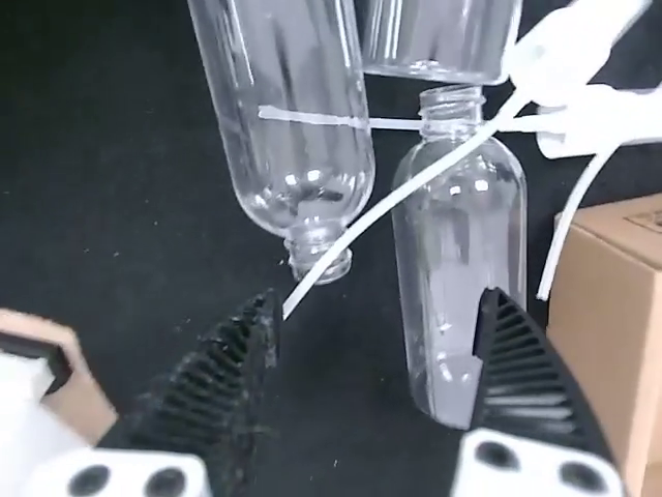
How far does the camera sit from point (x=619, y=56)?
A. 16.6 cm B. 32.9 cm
A
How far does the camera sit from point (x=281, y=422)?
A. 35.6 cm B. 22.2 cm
B
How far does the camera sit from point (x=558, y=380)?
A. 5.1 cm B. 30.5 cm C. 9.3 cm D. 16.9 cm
C
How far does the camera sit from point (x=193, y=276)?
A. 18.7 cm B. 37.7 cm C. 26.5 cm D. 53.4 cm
A
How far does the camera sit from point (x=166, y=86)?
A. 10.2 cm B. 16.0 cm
B
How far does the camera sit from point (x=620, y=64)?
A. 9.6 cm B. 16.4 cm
B
